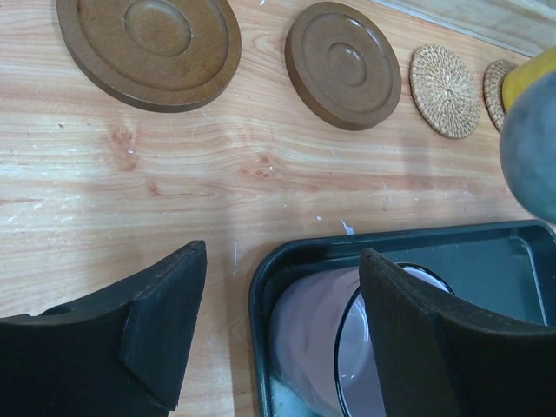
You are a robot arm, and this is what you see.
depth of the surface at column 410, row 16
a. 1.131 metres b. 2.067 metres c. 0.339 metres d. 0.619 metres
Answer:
c
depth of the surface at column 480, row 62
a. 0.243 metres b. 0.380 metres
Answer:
b
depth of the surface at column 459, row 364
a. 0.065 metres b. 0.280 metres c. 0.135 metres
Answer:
a
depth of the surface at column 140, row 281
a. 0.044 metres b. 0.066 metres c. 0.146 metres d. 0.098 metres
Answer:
d
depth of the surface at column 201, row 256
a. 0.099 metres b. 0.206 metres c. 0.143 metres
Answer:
c
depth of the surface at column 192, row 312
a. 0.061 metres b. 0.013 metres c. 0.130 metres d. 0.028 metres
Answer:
c
